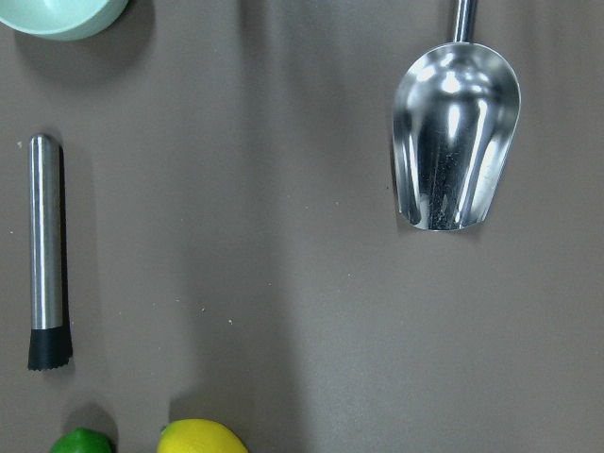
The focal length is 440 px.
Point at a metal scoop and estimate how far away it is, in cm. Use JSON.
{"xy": [458, 142], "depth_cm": 34.6}
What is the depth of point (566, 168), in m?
0.365
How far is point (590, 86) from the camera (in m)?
0.363
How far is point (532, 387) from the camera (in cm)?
36.8
